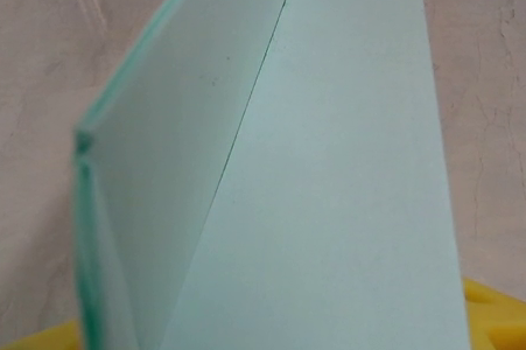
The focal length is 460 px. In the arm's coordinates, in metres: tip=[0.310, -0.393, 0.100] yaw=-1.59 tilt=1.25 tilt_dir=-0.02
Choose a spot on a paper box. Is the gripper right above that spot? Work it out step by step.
Paper box: pixel (335, 203)
Going straight down, the gripper lands at: (308, 306)
Offset right in the image ≈ 0.005 m
Offset up in the image ≈ 0.001 m
Image right, in the arm's axes = (cos(yaw), sin(yaw)) = (cos(-1.59), sin(-1.59)) = (-0.019, -1.000)
Image up, in the arm's axes = (-sin(yaw), cos(yaw)) = (1.000, -0.019)
Move = offset right × image right + offset up × image up = 0.005 × (-0.019, -1.000) + 0.001 × (1.000, -0.019) = (0.001, -0.005) m
New position = tip + move = (0.310, -0.393) + (0.001, -0.005) = (0.311, -0.398) m
Distance to move = √(0.001² + (-0.005)²) = 0.005 m
Lined up (within 0.02 m)? 0.005 < 0.02, so yes
